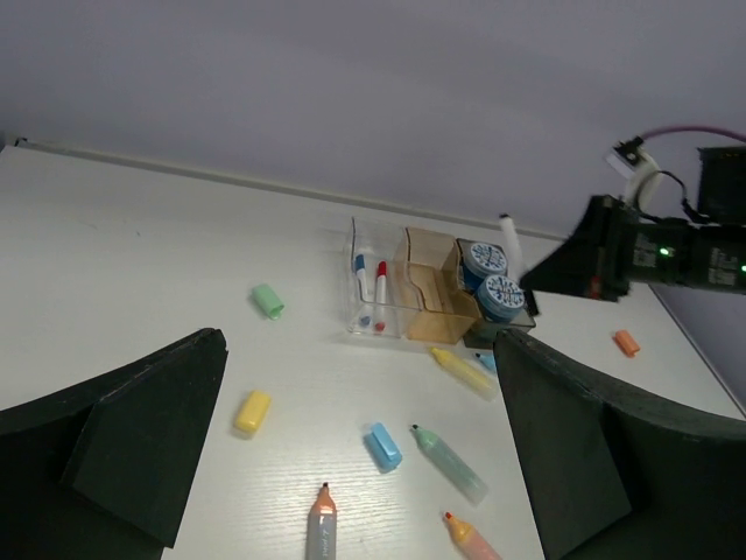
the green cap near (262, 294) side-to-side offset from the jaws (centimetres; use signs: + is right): -13.0
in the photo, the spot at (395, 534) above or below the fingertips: below
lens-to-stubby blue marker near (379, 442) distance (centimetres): 47.0
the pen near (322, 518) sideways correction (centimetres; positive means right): -4.2
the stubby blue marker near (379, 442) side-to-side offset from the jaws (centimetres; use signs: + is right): +0.9
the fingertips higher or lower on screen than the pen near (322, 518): higher
